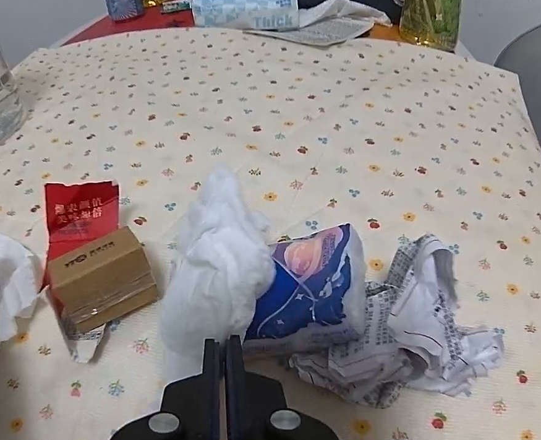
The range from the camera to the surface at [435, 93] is 0.350 m.
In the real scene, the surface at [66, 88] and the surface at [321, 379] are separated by 0.412 m, point to point.
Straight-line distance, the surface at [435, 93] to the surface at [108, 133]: 0.317 m.
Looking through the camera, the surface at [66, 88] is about 0.379 m away.
